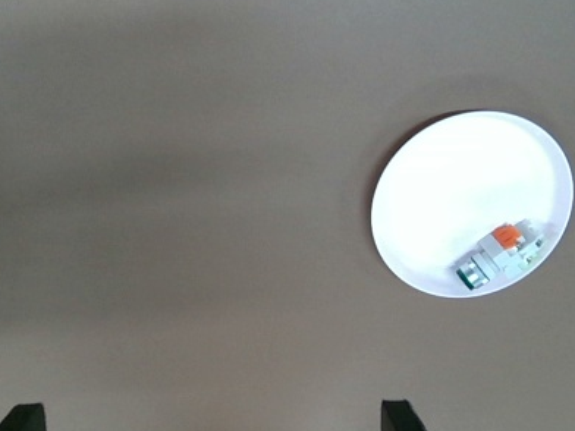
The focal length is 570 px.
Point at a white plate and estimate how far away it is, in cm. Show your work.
Location: (480, 170)
Opposite edges: (373, 204), (571, 204)
Apparent size = 571 - 373 = 198 px
Physical size ≈ 18.6 cm
Depth = focal length · physical size / apparent size = 570 · 18.6 / 198 = 53.5 cm
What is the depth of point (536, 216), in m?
0.540
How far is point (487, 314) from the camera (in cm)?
58.7
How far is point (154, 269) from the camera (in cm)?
56.5
